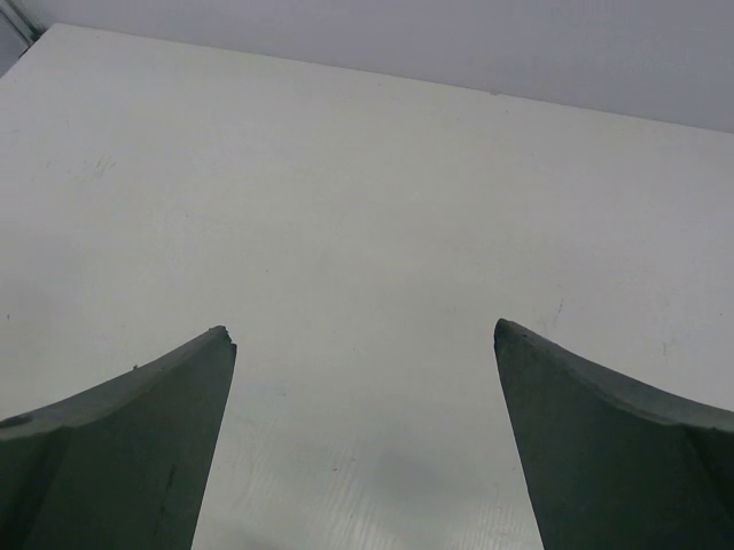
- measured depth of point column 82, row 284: 47 cm
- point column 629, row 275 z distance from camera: 40 cm
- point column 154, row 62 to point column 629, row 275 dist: 66 cm
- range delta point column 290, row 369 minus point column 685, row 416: 33 cm
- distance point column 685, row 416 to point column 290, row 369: 36 cm
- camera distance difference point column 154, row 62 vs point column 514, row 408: 49 cm
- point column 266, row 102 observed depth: 56 cm
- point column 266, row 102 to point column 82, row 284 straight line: 30 cm
